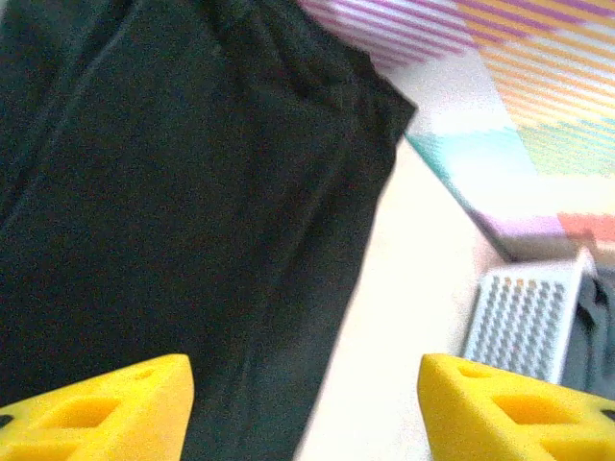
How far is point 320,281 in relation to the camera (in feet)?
0.838

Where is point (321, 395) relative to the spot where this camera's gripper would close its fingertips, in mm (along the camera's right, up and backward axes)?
(14, -88, -191)

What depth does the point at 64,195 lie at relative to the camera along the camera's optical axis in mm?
147

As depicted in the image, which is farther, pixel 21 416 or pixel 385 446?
pixel 385 446

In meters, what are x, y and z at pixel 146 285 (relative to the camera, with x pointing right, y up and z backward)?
(-0.073, -0.025, -0.175)

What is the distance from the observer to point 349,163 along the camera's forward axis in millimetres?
260

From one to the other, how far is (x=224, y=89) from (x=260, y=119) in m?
0.026

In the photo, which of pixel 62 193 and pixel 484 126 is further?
pixel 484 126

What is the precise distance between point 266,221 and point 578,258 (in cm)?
36.6

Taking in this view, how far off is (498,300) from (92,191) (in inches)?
17.63

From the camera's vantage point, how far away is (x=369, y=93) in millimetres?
266

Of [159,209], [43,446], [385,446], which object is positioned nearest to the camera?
[43,446]

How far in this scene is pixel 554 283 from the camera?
40.4cm

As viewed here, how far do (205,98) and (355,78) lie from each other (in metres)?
0.123

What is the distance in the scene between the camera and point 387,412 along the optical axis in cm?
35.8

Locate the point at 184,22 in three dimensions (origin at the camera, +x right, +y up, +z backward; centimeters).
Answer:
(-5.5, 9.8, -17.4)

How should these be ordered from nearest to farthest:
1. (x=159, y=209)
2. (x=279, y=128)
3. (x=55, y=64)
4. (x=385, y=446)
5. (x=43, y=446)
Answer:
1. (x=43, y=446)
2. (x=55, y=64)
3. (x=159, y=209)
4. (x=279, y=128)
5. (x=385, y=446)

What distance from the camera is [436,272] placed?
0.397 meters

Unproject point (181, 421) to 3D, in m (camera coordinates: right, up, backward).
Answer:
(-0.028, -0.044, -0.087)

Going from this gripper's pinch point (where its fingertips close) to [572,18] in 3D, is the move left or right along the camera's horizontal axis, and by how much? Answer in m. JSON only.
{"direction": "right", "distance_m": 0.140}

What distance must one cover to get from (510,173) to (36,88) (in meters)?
0.370

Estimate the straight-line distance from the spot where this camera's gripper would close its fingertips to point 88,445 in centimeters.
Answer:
5.0

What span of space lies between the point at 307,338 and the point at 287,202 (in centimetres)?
9.4

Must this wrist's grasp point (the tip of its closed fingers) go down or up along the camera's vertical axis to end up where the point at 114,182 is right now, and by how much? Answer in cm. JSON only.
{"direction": "up", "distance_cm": 5.6}

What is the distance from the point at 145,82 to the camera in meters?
0.165

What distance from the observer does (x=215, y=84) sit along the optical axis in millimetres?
190

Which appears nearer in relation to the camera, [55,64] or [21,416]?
[21,416]
